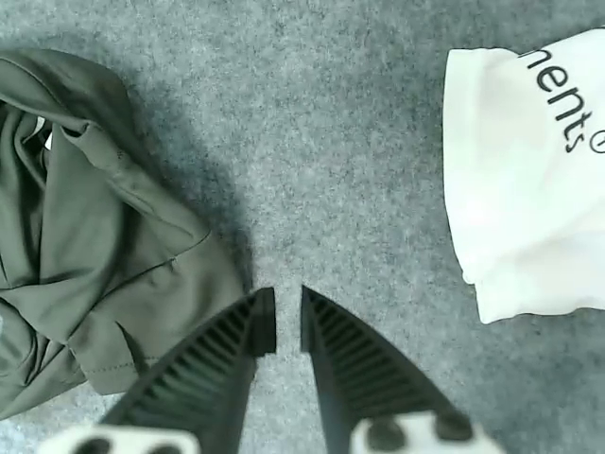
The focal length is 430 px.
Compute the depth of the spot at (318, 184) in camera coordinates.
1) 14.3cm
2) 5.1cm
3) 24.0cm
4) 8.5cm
3) 24.0cm
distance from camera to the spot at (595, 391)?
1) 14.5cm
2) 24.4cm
2) 24.4cm
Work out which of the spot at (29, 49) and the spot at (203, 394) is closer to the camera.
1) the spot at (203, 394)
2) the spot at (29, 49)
1) the spot at (203, 394)
